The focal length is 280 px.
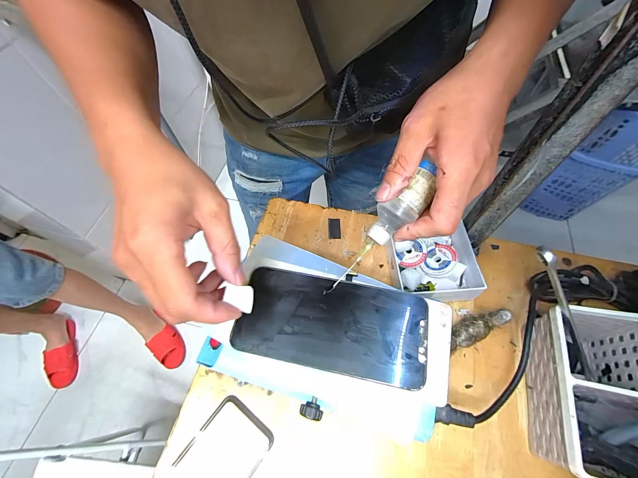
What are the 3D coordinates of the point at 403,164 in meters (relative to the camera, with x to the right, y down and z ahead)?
(0.068, -0.060, 0.227)

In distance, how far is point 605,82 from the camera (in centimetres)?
19.8

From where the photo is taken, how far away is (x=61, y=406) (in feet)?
2.989

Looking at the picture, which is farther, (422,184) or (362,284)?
(362,284)

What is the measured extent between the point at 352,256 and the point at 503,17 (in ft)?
0.972

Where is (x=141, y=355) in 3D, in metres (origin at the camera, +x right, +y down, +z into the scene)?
(-0.632, 0.413, 1.007)

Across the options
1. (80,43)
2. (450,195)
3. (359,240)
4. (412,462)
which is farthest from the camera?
(359,240)

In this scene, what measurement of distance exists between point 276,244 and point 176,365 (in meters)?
0.931

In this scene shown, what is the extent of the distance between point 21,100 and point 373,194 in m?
0.833

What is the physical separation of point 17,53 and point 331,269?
880 millimetres

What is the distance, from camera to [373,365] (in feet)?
0.717

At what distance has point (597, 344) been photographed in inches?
12.53

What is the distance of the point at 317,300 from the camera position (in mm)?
246

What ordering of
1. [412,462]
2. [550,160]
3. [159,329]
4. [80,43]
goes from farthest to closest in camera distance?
[159,329] > [412,462] > [550,160] > [80,43]

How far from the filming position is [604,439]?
25.2 cm

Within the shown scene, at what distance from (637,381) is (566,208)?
1236 mm

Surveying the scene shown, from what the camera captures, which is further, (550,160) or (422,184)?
(550,160)

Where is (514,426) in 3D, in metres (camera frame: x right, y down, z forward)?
(0.212, 0.203, 0.306)

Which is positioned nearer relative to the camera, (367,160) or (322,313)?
(322,313)

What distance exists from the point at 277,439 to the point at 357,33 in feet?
1.334

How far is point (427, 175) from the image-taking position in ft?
0.760

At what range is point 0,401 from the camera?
913mm

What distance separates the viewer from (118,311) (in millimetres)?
907
